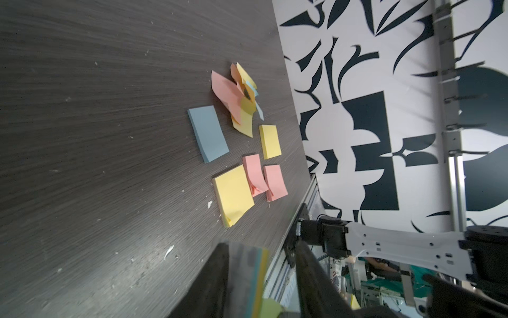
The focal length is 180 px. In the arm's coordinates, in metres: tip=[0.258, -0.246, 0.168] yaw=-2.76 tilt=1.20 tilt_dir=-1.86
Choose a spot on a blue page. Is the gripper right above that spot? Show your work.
Blue page: at (210, 139)
Where the gripper would land: (125, 240)
Offset right in the picture ≈ 0.082 m
Offset up in the picture ≈ 0.127 m
Picture right, in the arm's axes = (cos(yaw), sin(yaw)) = (cos(-2.76), sin(-2.76)) = (-0.928, -0.372)
Picture up, in the arm's axes = (-sin(yaw), cos(yaw)) = (0.372, -0.928)
Move = offset right · picture right + offset up · picture up = 0.082 · (-0.928, -0.372) + 0.127 · (0.372, -0.928) = (-0.029, -0.148) m
Target = tip + move = (0.258, -0.246) + (-0.029, -0.148) = (0.229, -0.394) m
Length of the move = √((-0.029)² + (-0.148)²) = 0.151 m
Lined up (within 0.02 m)? 0.151 ≥ 0.02, so no
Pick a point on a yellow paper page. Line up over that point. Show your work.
Yellow paper page: at (235, 200)
Where the gripper would land: (125, 240)
Offset right in the picture ≈ 0.151 m
Offset up in the picture ≈ 0.048 m
Picture right, in the arm's axes = (cos(yaw), sin(yaw)) = (cos(-2.76), sin(-2.76)) = (-0.928, -0.372)
Picture up, in the arm's axes = (-sin(yaw), cos(yaw)) = (0.372, -0.928)
Move = offset right · picture right + offset up · picture up = 0.151 · (-0.928, -0.372) + 0.048 · (0.372, -0.928) = (-0.122, -0.101) m
Target = tip + move = (0.258, -0.246) + (-0.122, -0.101) = (0.136, -0.347) m
Length of the move = √((-0.122)² + (-0.101)²) = 0.158 m
Lined up before moving (within 0.02 m)? 0.158 ≥ 0.02, so no
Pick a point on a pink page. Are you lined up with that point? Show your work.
Pink page: at (258, 186)
Where the gripper would land: (125, 240)
Offset right in the picture ≈ 0.217 m
Offset up in the picture ≈ 0.081 m
Picture right, in the arm's axes = (cos(yaw), sin(yaw)) = (cos(-2.76), sin(-2.76)) = (-0.928, -0.372)
Picture up, in the arm's axes = (-sin(yaw), cos(yaw)) = (0.372, -0.928)
Move = offset right · picture right + offset up · picture up = 0.217 · (-0.928, -0.372) + 0.081 · (0.372, -0.928) = (-0.171, -0.156) m
Target = tip + move = (0.258, -0.246) + (-0.171, -0.156) = (0.087, -0.402) m
Length of the move = √((-0.171)² + (-0.156)²) = 0.231 m
Lined up (within 0.02 m)? 0.231 ≥ 0.02, so no
